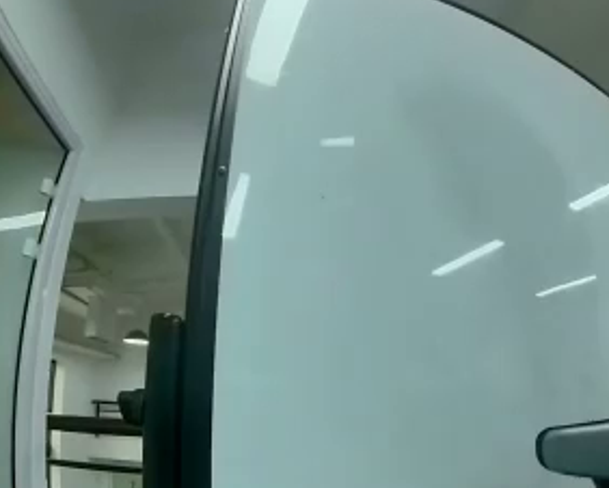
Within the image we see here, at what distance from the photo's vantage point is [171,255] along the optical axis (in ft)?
11.482

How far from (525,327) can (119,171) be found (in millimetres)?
1949

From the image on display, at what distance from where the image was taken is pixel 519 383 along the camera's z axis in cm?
22.6

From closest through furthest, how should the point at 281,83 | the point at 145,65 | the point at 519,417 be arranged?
the point at 519,417
the point at 281,83
the point at 145,65

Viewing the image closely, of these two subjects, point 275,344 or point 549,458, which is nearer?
point 549,458

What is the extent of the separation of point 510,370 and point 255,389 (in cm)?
20.7

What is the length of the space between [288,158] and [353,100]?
0.102 metres

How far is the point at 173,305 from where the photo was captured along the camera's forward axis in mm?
3498

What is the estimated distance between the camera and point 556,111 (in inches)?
17.15

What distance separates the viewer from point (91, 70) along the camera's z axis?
63.35 inches

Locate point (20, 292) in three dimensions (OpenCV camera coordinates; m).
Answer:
(-1.234, 0.133, 1.146)

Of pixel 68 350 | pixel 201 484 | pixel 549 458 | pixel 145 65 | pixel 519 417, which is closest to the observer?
pixel 549 458

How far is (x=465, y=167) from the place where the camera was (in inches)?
12.25

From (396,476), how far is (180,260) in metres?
3.618

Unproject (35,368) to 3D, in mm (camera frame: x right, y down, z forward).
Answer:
(-1149, 454, 1064)

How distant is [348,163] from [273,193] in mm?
72

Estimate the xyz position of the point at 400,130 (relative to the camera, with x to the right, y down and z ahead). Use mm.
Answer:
(88, -108, 309)

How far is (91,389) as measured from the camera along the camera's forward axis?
11.226ft

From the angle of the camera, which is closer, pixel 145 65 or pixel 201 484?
pixel 201 484

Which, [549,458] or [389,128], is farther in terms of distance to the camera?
[389,128]

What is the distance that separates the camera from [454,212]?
0.281 metres

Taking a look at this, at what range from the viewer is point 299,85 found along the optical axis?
0.306 metres

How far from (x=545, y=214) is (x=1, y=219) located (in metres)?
1.664
